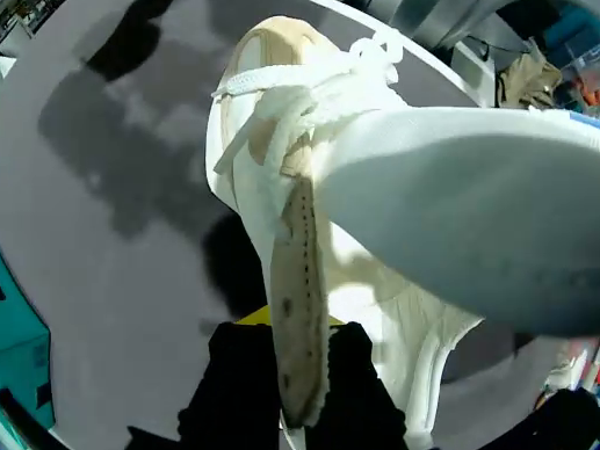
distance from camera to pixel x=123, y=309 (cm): 20.3
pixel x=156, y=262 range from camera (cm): 21.2
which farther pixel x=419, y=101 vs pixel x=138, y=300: pixel x=419, y=101
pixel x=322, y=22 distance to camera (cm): 25.3
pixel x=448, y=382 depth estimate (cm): 24.3
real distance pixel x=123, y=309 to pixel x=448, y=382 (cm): 41.6
